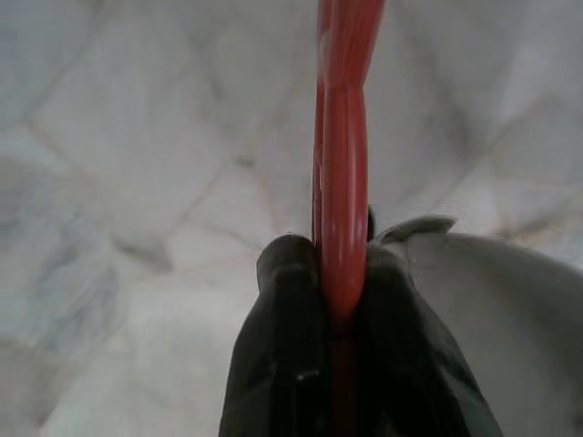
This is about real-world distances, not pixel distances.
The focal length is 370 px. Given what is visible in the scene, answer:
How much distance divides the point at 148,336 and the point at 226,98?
0.452 metres

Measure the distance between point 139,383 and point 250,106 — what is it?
0.542 m

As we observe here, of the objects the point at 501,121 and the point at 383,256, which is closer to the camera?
the point at 383,256

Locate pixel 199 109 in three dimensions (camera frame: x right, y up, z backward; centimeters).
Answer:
(-17.1, 19.4, -65.5)

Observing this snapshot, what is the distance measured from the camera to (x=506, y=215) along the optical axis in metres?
0.646

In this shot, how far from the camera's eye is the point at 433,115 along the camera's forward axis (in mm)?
639

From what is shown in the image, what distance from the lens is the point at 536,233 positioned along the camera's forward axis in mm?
648

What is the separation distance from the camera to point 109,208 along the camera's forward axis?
26.35 inches

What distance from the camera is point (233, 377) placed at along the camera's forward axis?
0.065 m

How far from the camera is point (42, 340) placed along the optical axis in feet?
2.235

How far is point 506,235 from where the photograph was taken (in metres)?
0.647

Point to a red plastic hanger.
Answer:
(342,137)

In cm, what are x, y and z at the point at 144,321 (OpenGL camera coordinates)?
(-27.5, -18.8, -67.4)

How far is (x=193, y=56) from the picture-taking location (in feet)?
2.141

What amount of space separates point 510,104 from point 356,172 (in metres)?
0.705

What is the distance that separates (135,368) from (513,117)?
810 millimetres

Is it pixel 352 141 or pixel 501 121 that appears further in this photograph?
pixel 501 121
